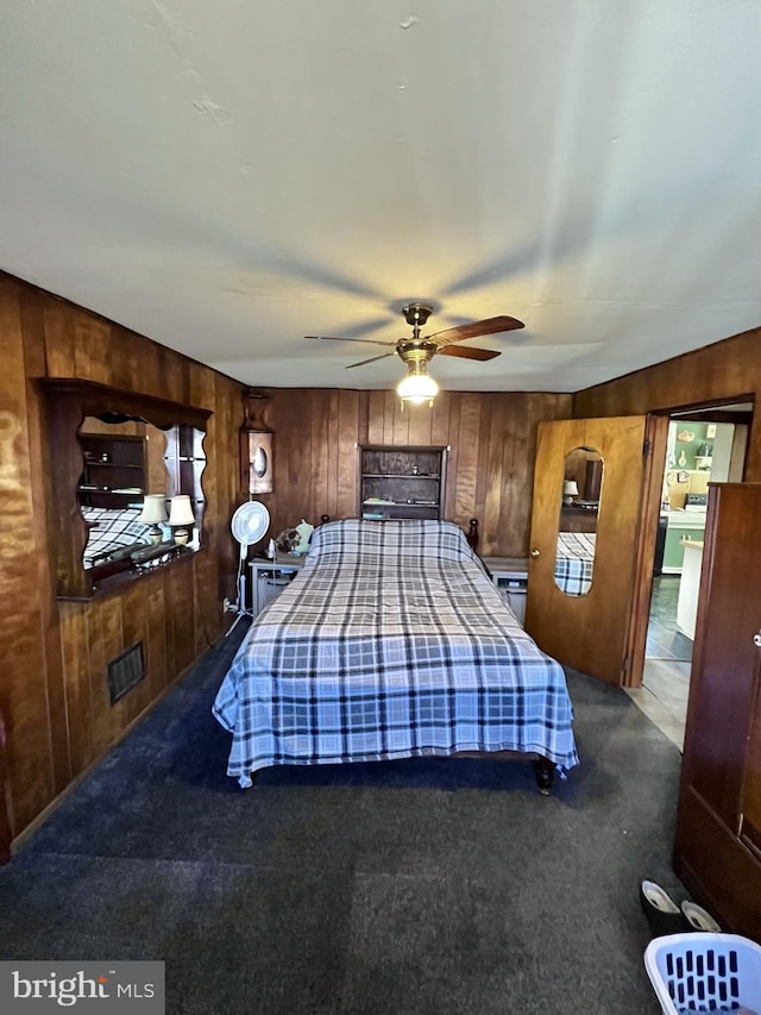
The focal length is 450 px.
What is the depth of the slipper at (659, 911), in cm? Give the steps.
Edges: (647, 880), (668, 934)
True size across the line of sight ≈ 20.3 cm
Apparent size = sqrt((668 - 647)^2 + (934 - 880)^2) = 58 px
Distance = focal length * true size / apparent size = 450 * 20.3 / 58 = 157.5 cm
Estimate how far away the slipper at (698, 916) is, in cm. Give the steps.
Edges: (683, 900), (716, 933)
True size across the line of sight ≈ 15.7 cm
Apparent size = sqrt((716 - 683)^2 + (933 - 900)^2) = 47 px
Distance = focal length * true size / apparent size = 450 * 15.7 / 47 = 150.3 cm
